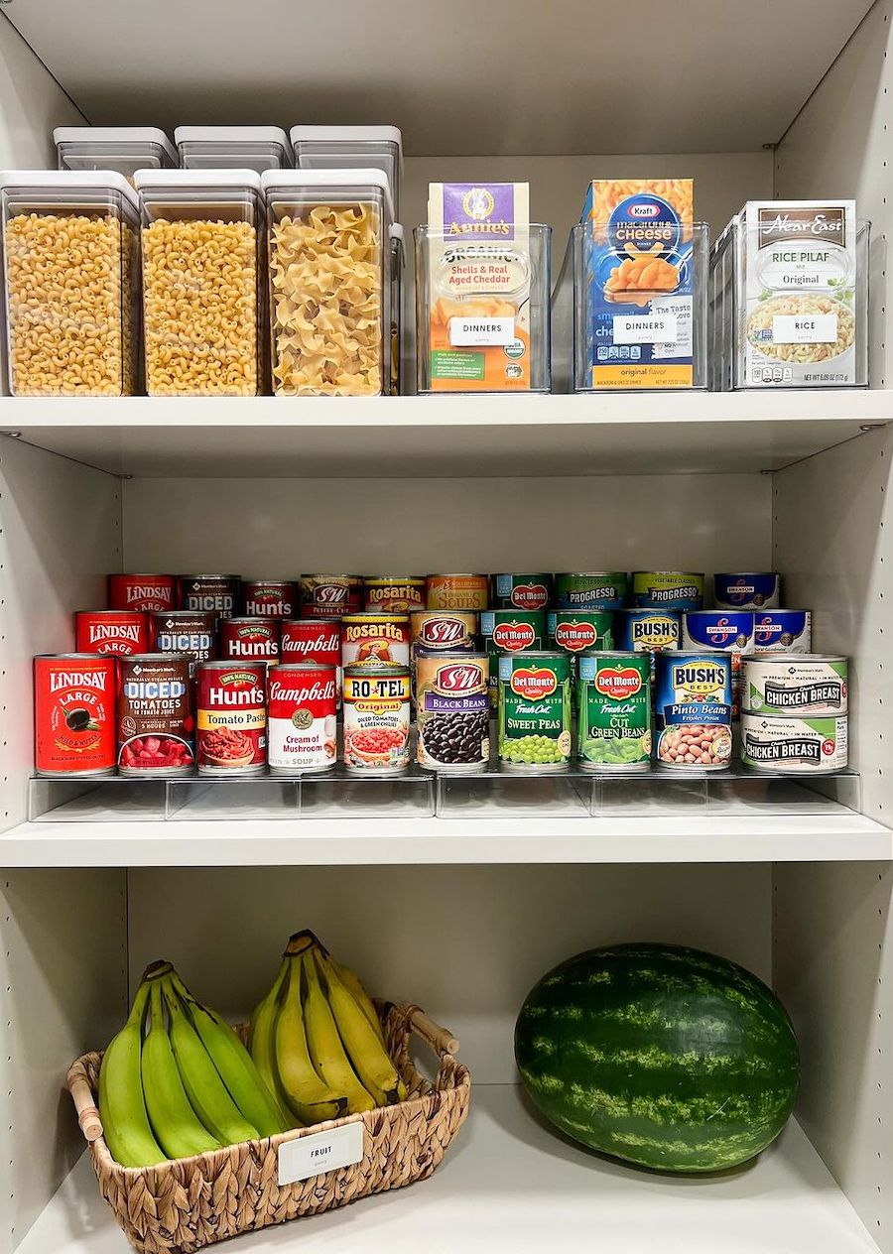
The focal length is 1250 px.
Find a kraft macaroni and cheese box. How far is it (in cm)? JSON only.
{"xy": [639, 284], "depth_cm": 108.1}
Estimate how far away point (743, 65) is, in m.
1.196
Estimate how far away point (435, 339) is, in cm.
108.9
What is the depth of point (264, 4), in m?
1.096
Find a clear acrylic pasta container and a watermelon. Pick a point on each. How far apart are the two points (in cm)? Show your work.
Clear acrylic pasta container: pixel (328, 283), depth ≈ 107.7 cm
Watermelon: pixel (660, 1058), depth ≈ 116.7 cm
Difference in the image plane ≈ 76.3 cm
Depth difference = 116.7 - 107.7 = 9.0 cm
Distance = √(difference in the image plane² + depth difference²) = √(76.3² + 9.0²) = 76.8 cm
